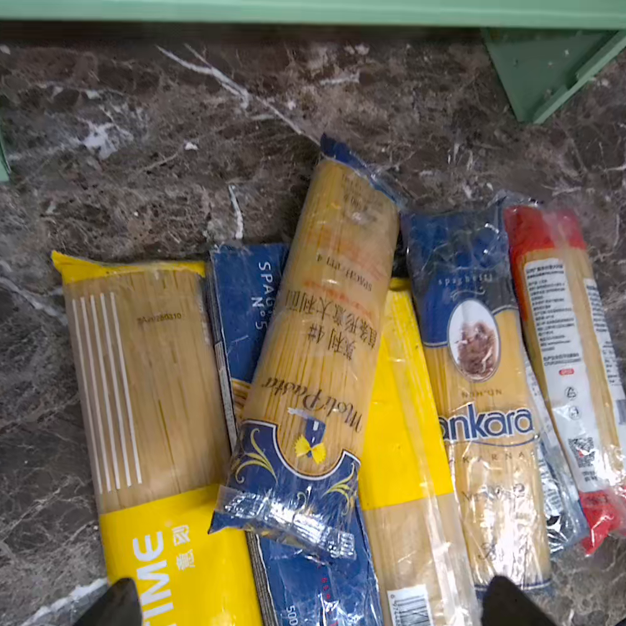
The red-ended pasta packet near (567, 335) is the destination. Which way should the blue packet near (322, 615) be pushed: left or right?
right
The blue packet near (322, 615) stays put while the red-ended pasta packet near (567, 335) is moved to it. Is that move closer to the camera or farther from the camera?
closer
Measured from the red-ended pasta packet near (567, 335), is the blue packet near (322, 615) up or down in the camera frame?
down
